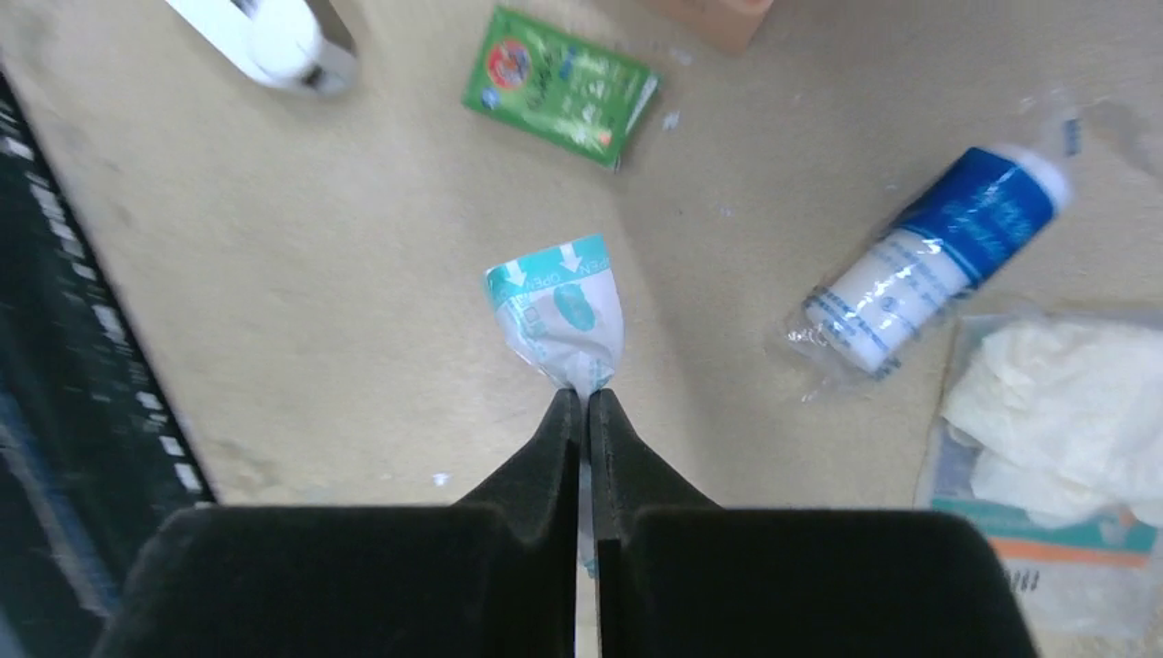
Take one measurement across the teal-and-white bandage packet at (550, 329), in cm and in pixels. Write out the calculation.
Real span ~ 2.8 cm
Edge pixels: (507, 343), (620, 308)
Apparent span = sqrt((620 - 507)**2 + (343 - 308)**2) = 118 px
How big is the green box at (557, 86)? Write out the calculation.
Real span ~ 5.7 cm
Edge pixels: (481, 53), (638, 121)
Apparent span = sqrt((638 - 481)**2 + (121 - 53)**2) = 171 px
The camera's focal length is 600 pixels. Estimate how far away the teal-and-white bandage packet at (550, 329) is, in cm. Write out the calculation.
Depth = focal length * real span / apparent span = 600 * 2.8 / 118 = 14.2 cm
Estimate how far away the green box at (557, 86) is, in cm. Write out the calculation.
Depth = focal length * real span / apparent span = 600 * 5.7 / 171 = 20.0 cm
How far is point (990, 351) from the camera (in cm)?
20.6
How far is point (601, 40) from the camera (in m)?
0.209
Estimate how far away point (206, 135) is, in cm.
22.6
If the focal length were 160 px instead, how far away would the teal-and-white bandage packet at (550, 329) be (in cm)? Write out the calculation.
Depth = focal length * real span / apparent span = 160 * 2.8 / 118 = 3.8 cm
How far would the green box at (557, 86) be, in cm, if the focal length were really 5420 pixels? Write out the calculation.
Depth = focal length * real span / apparent span = 5420 * 5.7 / 171 = 180.7 cm
